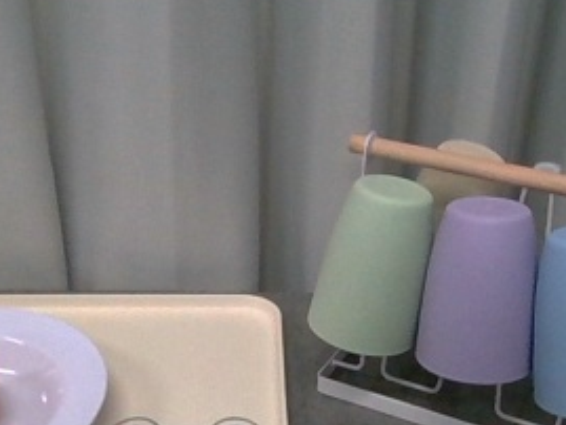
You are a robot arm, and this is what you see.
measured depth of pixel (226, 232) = 29.6 inches
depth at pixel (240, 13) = 27.0 inches
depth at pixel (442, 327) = 21.5 inches
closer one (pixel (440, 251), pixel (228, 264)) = pixel (440, 251)
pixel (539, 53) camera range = 29.1 inches
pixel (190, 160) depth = 28.1 inches
